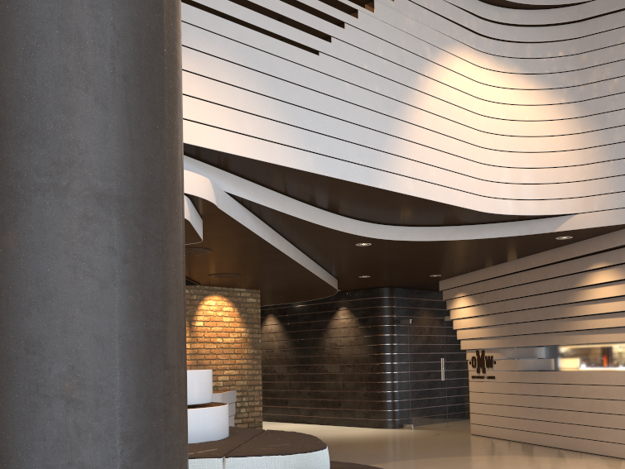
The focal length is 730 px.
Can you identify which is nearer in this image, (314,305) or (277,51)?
(277,51)

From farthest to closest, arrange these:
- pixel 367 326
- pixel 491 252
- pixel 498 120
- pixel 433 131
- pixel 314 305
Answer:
pixel 314 305
pixel 367 326
pixel 491 252
pixel 498 120
pixel 433 131

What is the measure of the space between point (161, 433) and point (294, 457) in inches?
82.8

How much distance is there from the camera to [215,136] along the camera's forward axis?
5614 mm

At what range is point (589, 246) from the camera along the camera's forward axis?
890cm

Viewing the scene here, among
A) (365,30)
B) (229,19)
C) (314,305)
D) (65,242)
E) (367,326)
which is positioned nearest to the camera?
(65,242)

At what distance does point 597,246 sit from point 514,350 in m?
2.93

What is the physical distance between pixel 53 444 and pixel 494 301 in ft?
36.1

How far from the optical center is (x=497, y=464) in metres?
8.52

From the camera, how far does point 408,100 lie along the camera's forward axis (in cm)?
738

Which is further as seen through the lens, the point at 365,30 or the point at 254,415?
the point at 254,415

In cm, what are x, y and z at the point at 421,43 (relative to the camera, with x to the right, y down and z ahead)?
(110, -189, 765)

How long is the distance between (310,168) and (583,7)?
14.0 feet

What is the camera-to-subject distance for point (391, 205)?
7.67 metres

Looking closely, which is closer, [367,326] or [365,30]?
[365,30]

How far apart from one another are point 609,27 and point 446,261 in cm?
372

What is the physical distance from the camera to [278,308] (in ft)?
52.2

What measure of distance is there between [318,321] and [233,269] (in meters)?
5.74

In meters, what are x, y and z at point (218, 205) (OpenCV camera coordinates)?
(-0.74, -0.22, 5.88)

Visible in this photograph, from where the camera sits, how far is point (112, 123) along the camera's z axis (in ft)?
2.97

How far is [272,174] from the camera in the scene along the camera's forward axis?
6326 millimetres

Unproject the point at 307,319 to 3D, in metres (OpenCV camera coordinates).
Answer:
(-0.10, 1.78, 15.22)

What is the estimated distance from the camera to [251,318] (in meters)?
12.0
